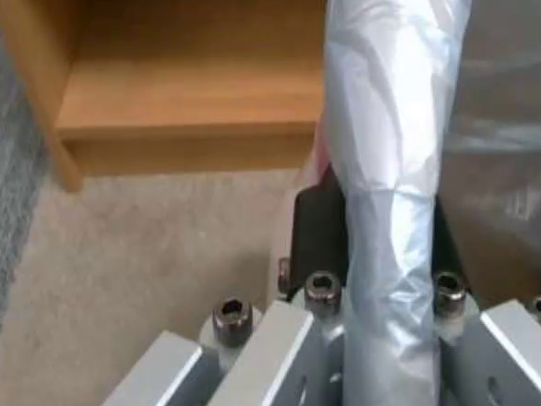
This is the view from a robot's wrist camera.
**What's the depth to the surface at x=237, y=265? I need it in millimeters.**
455 millimeters

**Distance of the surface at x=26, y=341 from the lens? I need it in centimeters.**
42.4 centimeters

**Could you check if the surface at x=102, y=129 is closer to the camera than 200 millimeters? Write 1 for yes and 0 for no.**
0

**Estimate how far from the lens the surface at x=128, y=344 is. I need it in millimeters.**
420 millimeters

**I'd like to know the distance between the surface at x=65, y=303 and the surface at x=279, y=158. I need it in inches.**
9.0 inches

